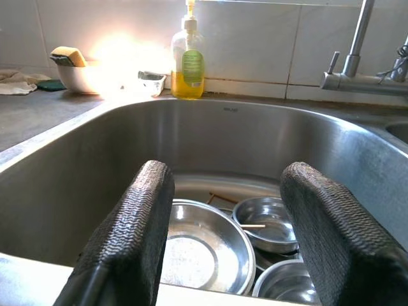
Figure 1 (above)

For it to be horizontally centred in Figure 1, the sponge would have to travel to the right.
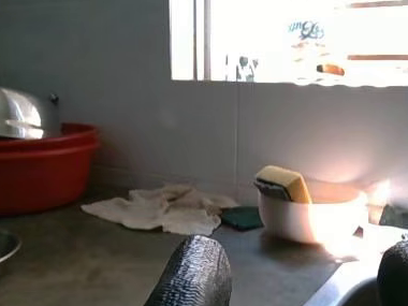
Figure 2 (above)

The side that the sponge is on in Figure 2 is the right.
